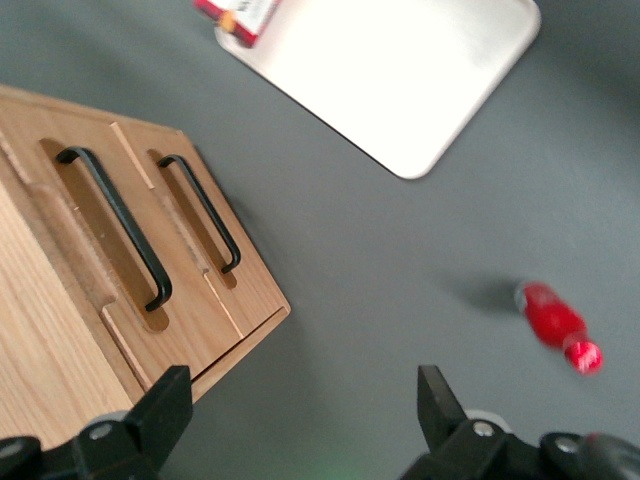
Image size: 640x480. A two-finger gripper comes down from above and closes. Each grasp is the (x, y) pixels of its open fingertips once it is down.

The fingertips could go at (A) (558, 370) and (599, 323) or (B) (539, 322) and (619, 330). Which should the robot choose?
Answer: A

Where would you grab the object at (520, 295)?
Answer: [[550, 354], [591, 326]]

